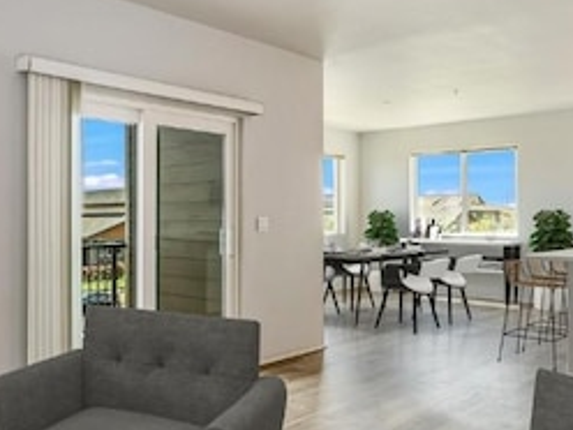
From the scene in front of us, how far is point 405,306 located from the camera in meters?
8.92

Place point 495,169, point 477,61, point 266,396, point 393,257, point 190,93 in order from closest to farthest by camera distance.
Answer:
1. point 266,396
2. point 190,93
3. point 477,61
4. point 393,257
5. point 495,169

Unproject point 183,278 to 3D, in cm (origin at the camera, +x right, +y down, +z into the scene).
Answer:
(-80, 48, 471)

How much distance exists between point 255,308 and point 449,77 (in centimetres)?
333

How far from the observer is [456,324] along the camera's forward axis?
297 inches

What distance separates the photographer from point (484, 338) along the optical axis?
677cm

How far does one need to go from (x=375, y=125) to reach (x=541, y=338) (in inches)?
175

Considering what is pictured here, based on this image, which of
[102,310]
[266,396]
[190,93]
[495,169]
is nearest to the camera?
[266,396]

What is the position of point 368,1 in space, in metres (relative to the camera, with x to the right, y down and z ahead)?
(0.51, -1.43, 4.38)

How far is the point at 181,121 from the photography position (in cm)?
461

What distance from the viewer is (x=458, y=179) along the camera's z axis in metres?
9.94

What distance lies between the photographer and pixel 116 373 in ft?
8.47

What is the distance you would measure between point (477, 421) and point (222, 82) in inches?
117

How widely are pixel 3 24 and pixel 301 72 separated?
9.42 feet

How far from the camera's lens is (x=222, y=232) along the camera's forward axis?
498cm

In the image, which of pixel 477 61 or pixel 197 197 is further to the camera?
pixel 477 61

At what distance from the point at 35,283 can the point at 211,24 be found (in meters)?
2.37

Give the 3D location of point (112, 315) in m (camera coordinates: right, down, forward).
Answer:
(-0.77, 0.44, 2.67)

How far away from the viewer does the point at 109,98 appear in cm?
408

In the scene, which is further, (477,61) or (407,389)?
(477,61)

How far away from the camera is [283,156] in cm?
553

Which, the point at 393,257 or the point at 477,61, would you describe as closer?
the point at 477,61

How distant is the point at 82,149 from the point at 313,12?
191cm
